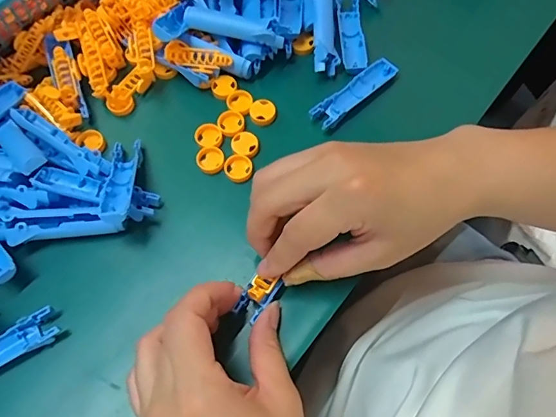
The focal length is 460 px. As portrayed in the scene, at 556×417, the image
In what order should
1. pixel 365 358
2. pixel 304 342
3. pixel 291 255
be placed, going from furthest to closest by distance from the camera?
pixel 365 358 → pixel 304 342 → pixel 291 255

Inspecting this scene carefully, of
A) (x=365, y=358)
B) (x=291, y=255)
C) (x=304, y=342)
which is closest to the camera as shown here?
(x=291, y=255)

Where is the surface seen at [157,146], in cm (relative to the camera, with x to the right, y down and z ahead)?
(-9.1, -4.7, 34.5)

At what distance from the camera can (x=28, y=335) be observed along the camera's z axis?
0.914 ft

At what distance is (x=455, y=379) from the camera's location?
0.293m

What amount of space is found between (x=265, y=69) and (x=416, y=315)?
8.86 inches

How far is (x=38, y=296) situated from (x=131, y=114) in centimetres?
14.7

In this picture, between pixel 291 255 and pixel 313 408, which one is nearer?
pixel 291 255

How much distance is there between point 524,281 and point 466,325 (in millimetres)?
73

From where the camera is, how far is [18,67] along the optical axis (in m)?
0.354

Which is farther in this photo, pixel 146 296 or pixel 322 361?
pixel 322 361

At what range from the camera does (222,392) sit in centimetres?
21.4

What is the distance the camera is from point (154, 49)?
0.348m

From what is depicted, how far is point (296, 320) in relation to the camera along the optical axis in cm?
29.2

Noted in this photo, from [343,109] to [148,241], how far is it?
17.2 cm

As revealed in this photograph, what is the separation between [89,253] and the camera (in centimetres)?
30.7

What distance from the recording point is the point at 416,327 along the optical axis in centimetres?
34.5

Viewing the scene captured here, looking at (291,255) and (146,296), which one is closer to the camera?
(291,255)

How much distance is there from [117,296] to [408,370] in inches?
8.06

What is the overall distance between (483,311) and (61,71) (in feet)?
1.188

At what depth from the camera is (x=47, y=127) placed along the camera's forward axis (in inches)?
12.83

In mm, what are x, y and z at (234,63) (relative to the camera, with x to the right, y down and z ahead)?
(-33, -110, 347)

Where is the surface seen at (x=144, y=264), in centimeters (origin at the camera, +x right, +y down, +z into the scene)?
(-9.0, 3.8, 30.7)
